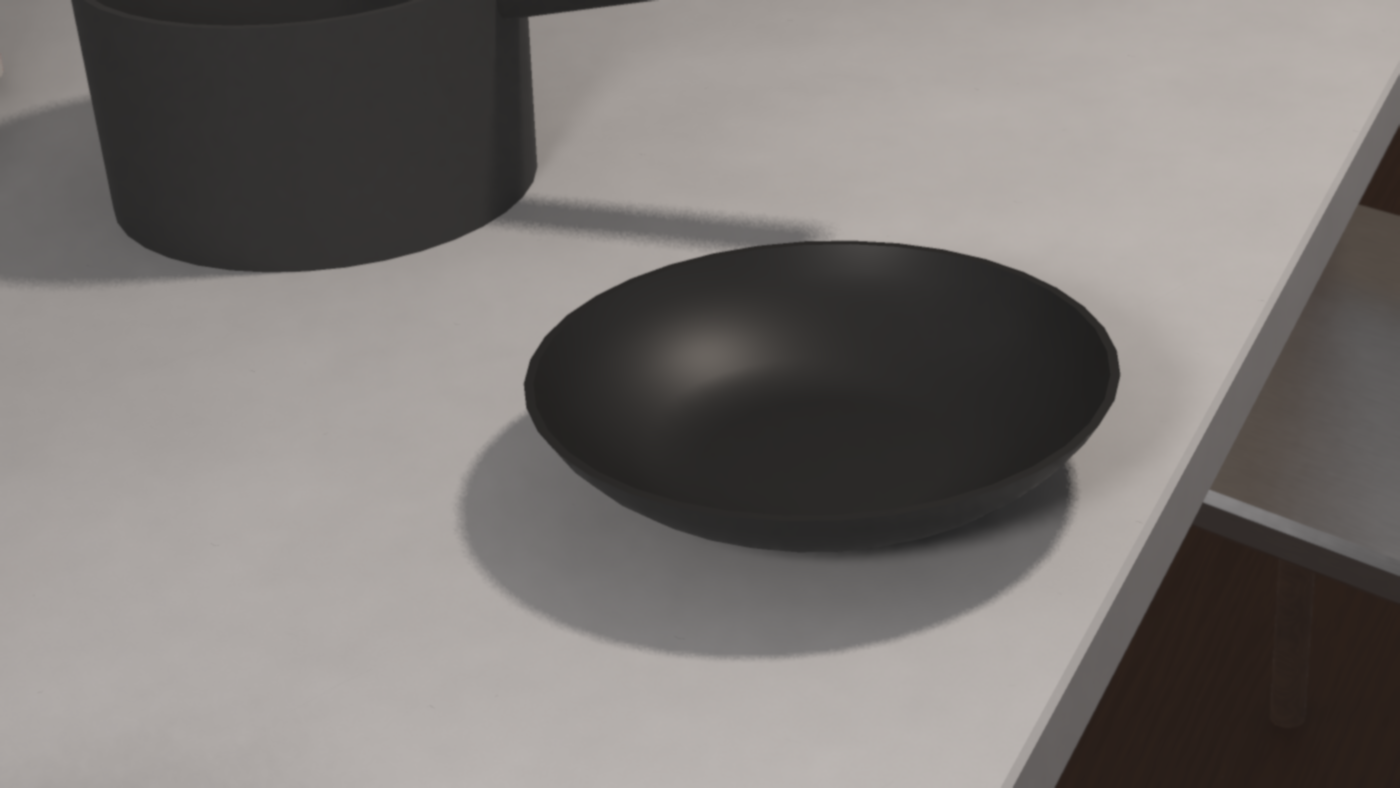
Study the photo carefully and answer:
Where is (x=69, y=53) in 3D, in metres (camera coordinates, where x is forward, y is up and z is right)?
(1.184, 0.151, -0.279)

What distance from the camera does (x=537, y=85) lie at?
112.1 centimetres

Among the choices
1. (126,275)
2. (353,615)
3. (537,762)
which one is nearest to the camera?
(537,762)

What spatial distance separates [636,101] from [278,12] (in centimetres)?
15.0

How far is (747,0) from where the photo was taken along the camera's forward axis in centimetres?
119.8

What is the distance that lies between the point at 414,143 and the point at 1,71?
275mm

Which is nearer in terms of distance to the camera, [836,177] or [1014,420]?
[1014,420]

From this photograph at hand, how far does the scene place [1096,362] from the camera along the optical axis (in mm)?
811

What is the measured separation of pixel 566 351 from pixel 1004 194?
0.232m

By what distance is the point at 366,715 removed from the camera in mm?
723

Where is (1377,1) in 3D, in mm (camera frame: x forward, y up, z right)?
(1155, 169, 293)

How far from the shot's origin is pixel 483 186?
3.255 ft

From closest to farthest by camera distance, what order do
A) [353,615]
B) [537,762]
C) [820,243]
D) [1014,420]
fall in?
1. [537,762]
2. [353,615]
3. [1014,420]
4. [820,243]

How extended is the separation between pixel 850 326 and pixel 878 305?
0.038 feet

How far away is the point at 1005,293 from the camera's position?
2.818 ft

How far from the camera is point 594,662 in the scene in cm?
74.0

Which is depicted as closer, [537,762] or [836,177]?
[537,762]

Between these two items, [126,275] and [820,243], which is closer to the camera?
[820,243]

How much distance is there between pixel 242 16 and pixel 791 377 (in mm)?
341

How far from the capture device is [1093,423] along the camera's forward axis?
2.523 ft

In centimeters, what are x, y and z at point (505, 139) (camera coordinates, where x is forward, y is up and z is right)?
(99.8, 9.5, -7.3)

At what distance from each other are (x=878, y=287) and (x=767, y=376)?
0.159ft

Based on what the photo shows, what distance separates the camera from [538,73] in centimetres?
113.3
